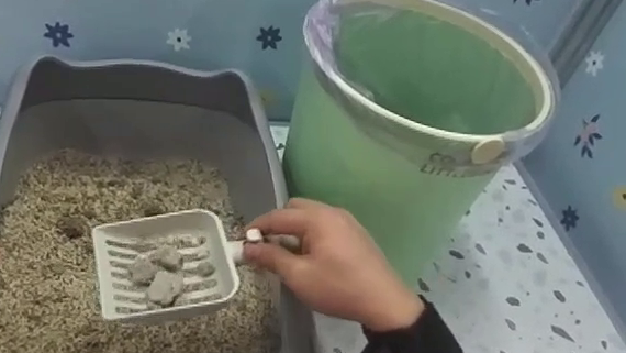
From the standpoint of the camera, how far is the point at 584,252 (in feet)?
3.089

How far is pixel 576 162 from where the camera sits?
967 millimetres

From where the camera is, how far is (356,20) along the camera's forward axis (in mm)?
696

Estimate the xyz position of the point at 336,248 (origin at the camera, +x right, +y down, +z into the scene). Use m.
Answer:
(0.018, 0.057, 0.455)

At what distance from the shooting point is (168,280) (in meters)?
0.482

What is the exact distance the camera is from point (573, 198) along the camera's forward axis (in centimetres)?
96.9

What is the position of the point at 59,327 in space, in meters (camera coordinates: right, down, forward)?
(-0.255, 0.152, 0.558)

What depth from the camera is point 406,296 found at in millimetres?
452

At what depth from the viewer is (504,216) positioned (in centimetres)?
89.7

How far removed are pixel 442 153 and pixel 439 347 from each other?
0.172 m

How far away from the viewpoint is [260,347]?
23.26 inches

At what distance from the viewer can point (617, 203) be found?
88.8 centimetres

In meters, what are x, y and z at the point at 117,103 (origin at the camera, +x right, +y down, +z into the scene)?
(-0.268, -0.100, 0.777)
